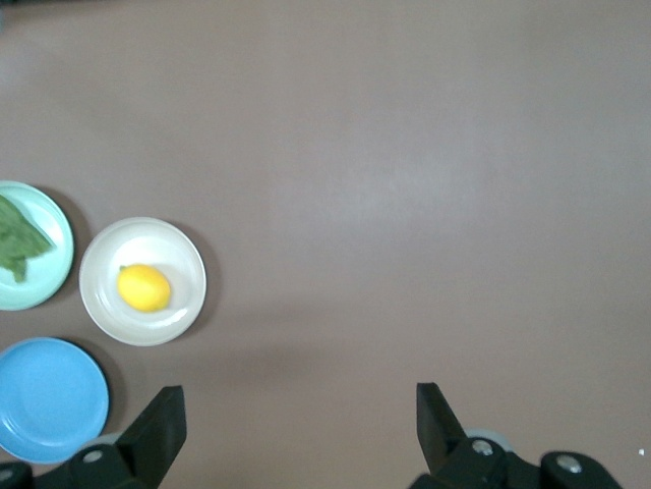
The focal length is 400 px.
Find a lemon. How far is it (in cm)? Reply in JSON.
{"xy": [143, 287], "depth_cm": 57.1}
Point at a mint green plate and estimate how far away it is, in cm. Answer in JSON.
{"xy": [48, 270], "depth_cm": 62.4}
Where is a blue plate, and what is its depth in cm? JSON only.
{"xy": [53, 386], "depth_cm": 62.9}
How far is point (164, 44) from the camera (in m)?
0.627
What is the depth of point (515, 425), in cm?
63.3
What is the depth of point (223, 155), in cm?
63.0
